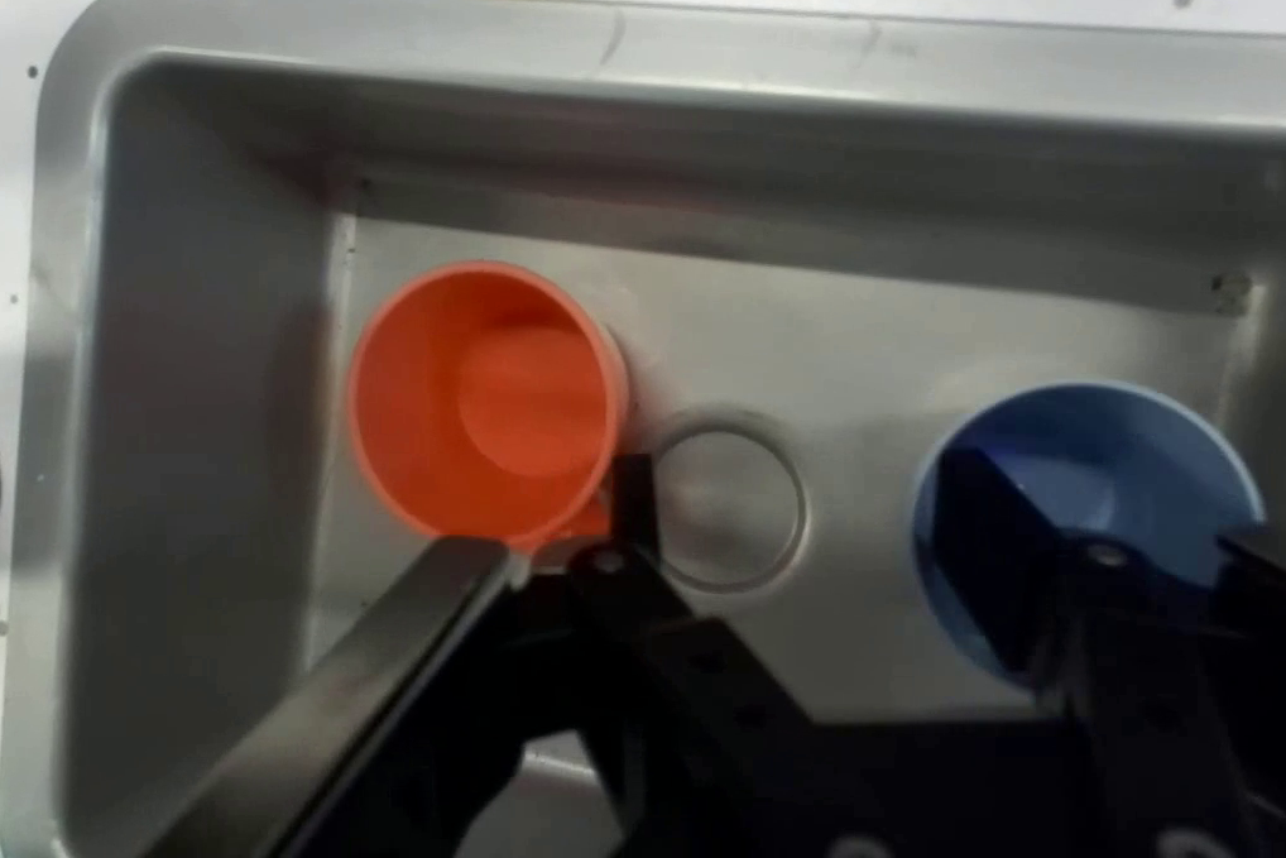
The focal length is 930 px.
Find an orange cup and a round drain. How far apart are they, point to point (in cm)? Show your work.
Orange cup: at (485, 373), depth ≈ 22.9 cm
Round drain: at (728, 480), depth ≈ 22.4 cm
Difference across the image ≈ 6.5 cm
Depth difference = 22.9 − 22.4 = 0.5 cm
Straight-line distance = √(difference across the image² + depth difference²) = √(6.5² + 0.5²) = 6.5 cm
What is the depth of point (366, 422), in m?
0.199
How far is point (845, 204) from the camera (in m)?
0.205
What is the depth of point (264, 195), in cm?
21.2
